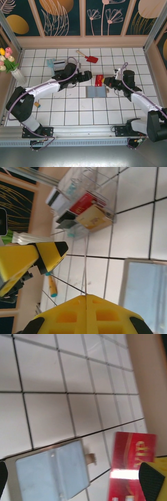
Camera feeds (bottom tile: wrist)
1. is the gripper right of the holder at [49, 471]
Yes.
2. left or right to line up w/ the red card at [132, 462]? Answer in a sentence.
To reach the red card at [132, 462], the hand has to go right.
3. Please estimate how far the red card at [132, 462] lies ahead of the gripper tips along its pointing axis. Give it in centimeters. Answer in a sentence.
Measured along the approach axis, the fingertips are short of the red card at [132, 462] by 4.4 centimeters.
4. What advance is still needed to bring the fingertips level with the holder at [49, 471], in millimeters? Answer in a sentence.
Along where the gripper points, the separation between its tips and the holder at [49, 471] is 97 millimeters.
